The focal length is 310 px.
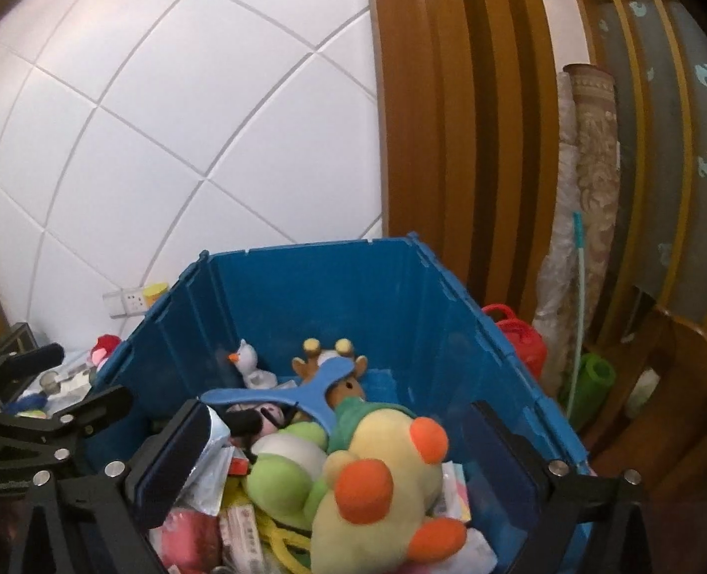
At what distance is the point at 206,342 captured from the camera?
459 millimetres

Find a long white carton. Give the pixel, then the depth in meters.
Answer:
(247, 554), 0.182 meters

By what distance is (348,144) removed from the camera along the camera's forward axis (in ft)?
2.31

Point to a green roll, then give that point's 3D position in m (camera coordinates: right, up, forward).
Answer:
(591, 385), at (0.869, -0.332, 0.821)

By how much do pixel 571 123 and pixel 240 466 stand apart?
109.5 centimetres

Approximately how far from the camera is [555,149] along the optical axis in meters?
0.63

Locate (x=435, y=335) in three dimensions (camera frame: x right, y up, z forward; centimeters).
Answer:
(11.3, -6.6, 40.9)

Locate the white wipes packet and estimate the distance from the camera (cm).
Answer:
(208,470), 22.3 cm

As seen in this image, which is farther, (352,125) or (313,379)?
(352,125)

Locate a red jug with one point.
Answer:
(517, 340)

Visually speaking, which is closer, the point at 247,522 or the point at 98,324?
the point at 247,522

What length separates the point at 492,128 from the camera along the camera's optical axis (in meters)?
0.60

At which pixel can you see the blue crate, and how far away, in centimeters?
(319, 290), 58.7 centimeters

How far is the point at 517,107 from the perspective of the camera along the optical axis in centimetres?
57.4

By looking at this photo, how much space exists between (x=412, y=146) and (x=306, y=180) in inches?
10.61

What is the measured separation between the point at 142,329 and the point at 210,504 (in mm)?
211

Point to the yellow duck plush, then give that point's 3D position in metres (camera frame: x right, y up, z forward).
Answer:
(382, 480), at (0.019, -0.114, 0.156)

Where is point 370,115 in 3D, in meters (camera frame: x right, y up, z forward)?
(0.046, 0.427, 0.680)

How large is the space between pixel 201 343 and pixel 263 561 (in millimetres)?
342

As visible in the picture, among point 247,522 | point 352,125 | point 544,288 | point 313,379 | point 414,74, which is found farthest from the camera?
point 544,288

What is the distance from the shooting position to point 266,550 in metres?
0.21

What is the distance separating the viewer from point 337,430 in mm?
254

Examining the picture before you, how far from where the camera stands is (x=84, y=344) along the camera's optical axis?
74.6 cm
